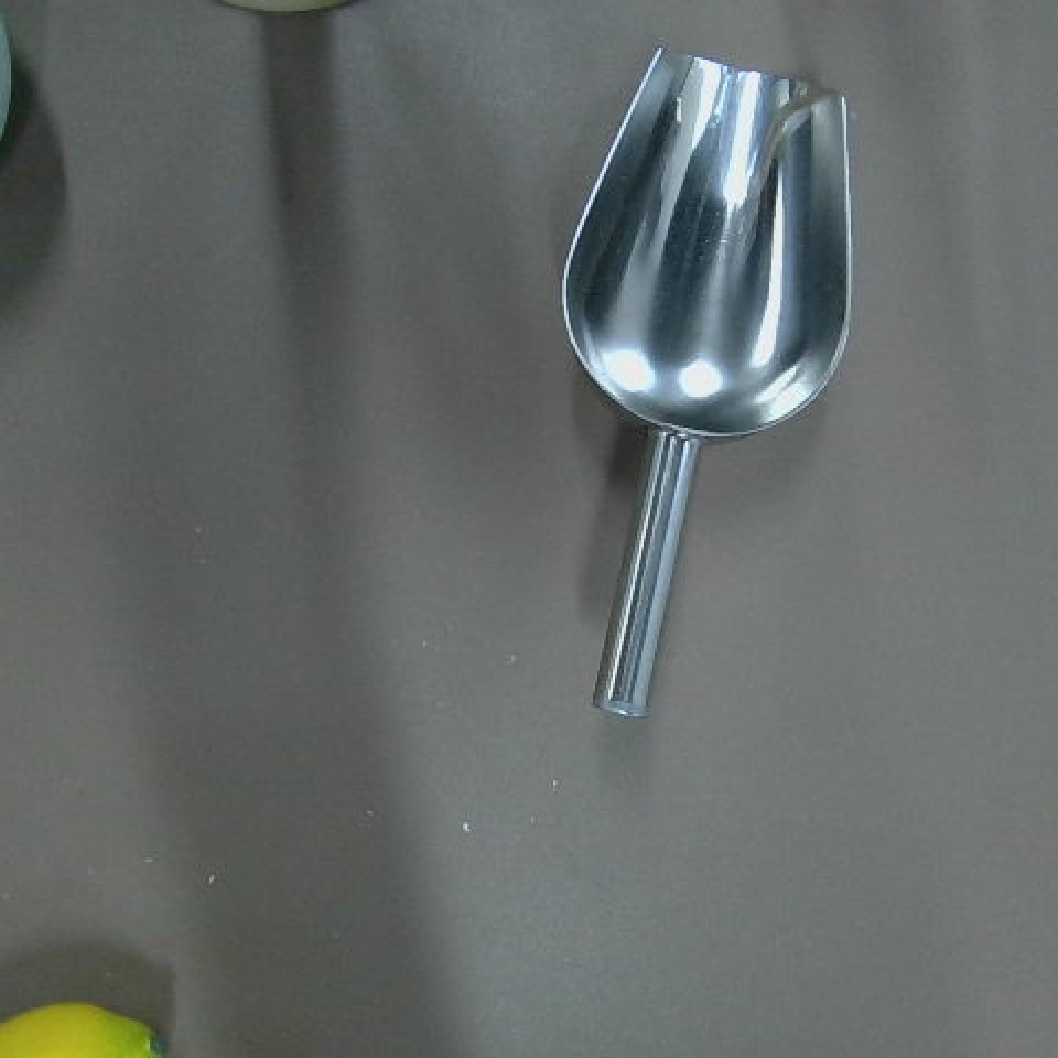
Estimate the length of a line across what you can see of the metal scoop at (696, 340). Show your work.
Physical size ≈ 23.4 cm
Opposite edges: (612, 710), (758, 74)
Apparent size = √((758 - 612)² + (710 - 74)²) = 653 px
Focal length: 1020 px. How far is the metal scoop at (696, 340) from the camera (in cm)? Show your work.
Distance = focal length × physical size / apparent size = 1020 × 23.4 / 653 = 36.6 cm
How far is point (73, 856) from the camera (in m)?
0.380
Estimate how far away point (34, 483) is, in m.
0.377
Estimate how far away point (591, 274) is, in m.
0.346
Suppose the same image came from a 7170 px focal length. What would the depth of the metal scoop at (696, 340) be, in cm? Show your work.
Distance = focal length × physical size / apparent size = 7170 × 23.4 / 653 = 256.9 cm
